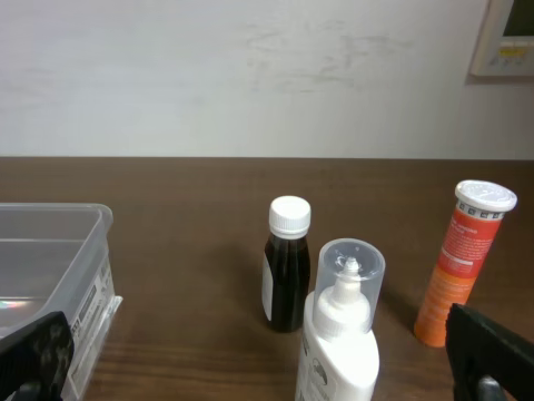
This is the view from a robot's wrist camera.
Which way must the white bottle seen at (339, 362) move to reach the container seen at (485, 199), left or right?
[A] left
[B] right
B
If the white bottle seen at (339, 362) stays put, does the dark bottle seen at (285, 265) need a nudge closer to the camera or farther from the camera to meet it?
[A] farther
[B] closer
B
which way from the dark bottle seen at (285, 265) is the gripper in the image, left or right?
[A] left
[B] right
A
